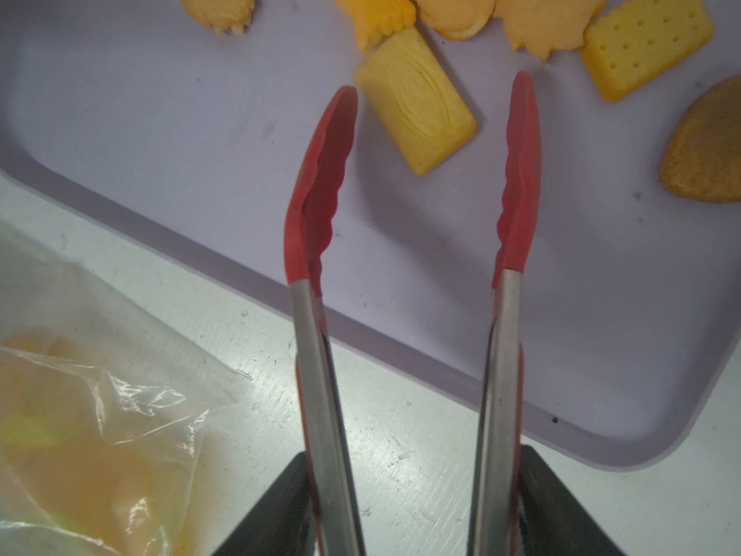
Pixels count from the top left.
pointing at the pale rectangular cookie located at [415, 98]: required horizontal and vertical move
0.007 m right; 0.096 m up

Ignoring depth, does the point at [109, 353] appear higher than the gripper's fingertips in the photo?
yes

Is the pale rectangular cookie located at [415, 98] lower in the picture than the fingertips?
no

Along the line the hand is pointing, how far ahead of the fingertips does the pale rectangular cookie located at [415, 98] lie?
~0.095 m

